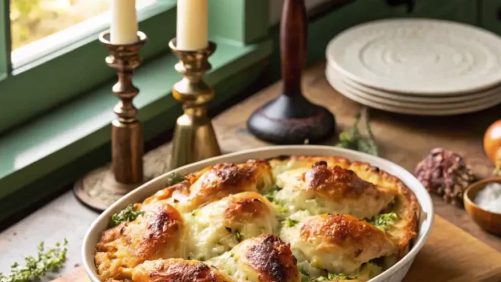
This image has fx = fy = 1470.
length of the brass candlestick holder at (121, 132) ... 0.20 m
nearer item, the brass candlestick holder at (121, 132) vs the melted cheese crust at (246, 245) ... the melted cheese crust
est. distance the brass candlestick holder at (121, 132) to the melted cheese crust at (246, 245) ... 0.32 m
